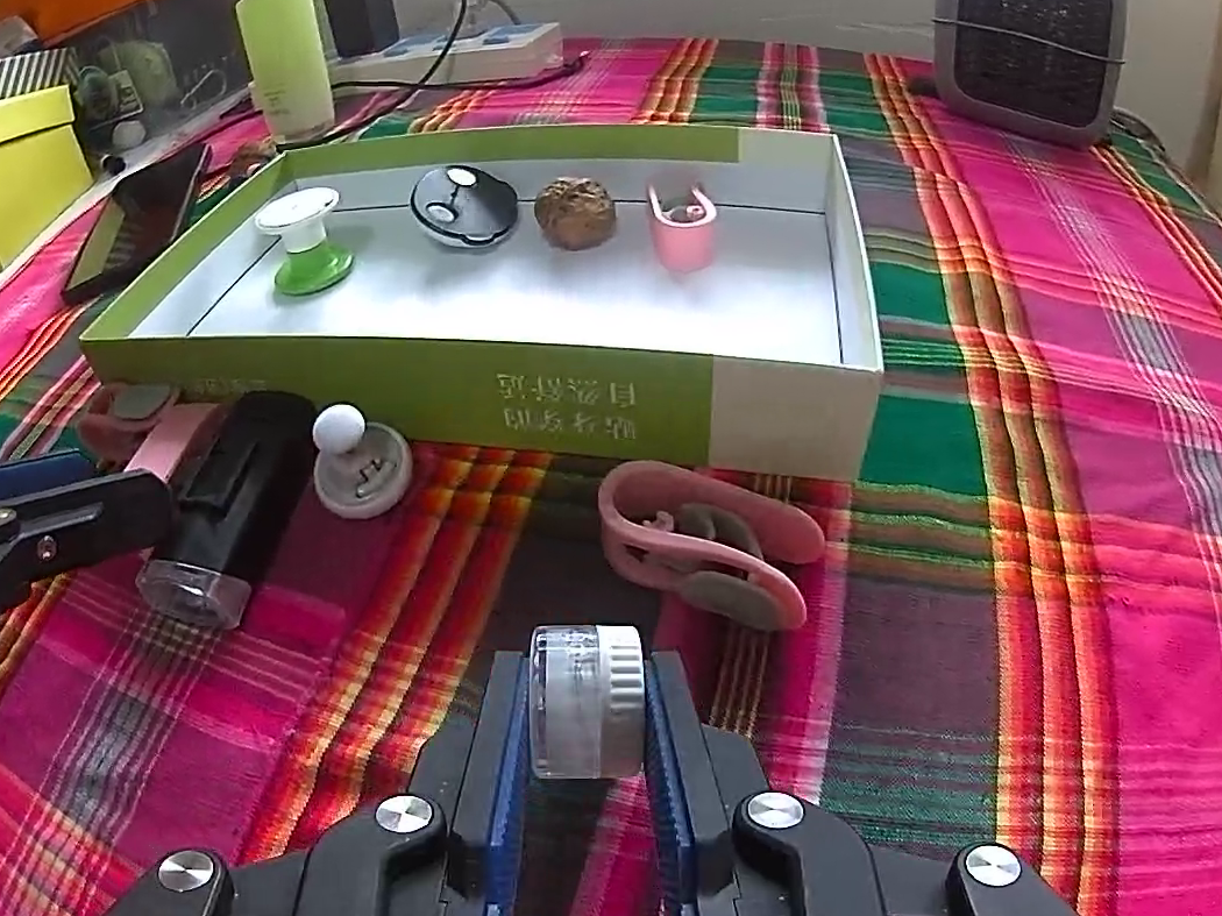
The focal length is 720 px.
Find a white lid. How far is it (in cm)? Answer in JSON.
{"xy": [584, 700], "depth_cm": 11.0}
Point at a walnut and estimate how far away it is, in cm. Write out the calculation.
Pixel: (575, 213)
Endpoints: (534, 214), (616, 214)
Size in the image = 616 − 534 = 82 px
True size ≈ 2.9 cm
Distance from the camera = focal length × true size ÷ size in the image = 720 × 2.9 ÷ 82 = 25.5 cm
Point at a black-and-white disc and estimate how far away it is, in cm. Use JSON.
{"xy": [464, 207], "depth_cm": 25.3}
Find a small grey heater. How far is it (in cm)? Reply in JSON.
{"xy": [1032, 30], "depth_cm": 27.7}
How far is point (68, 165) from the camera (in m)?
0.429
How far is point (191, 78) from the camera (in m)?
0.523
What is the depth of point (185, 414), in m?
0.184
